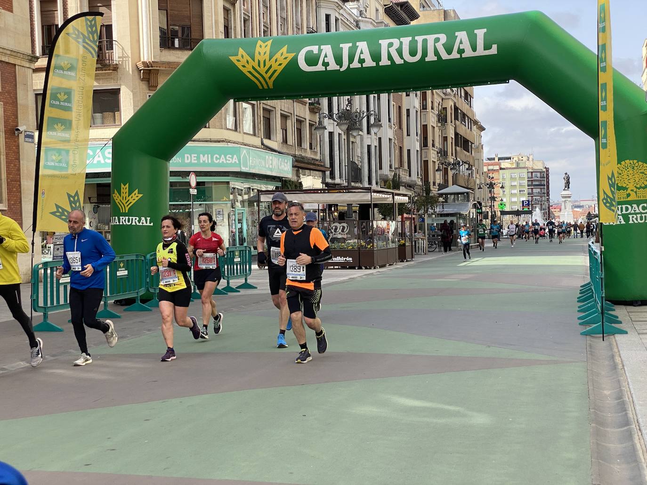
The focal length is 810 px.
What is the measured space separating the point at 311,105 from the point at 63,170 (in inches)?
1282

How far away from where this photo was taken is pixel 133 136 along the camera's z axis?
611 inches

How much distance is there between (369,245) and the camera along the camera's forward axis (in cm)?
2794

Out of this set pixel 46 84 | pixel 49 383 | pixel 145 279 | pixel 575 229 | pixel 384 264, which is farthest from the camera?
pixel 575 229

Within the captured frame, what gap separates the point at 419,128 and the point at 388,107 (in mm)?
11095

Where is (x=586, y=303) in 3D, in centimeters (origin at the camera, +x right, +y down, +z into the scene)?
(431, 100, 1322)

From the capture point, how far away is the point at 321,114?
34500mm

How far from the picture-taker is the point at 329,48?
14016 mm

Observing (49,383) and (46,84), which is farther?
(46,84)

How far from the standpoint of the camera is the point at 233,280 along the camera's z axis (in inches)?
901

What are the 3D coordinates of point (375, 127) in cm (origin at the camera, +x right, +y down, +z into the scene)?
(198, -441, 3102)

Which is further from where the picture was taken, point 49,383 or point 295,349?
point 295,349

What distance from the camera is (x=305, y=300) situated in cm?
895

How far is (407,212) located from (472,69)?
26410mm

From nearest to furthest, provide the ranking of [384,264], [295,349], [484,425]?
[484,425]
[295,349]
[384,264]

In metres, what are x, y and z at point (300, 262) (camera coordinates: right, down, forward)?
(-0.25, 0.22, 8.76)

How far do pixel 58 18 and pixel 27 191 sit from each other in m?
12.2

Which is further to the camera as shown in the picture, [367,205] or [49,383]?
[367,205]

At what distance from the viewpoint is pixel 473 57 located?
13.5 m

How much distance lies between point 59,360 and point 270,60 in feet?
22.4

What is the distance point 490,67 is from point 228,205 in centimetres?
2165

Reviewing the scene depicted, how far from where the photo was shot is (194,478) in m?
4.81

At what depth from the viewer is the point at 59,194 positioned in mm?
12641
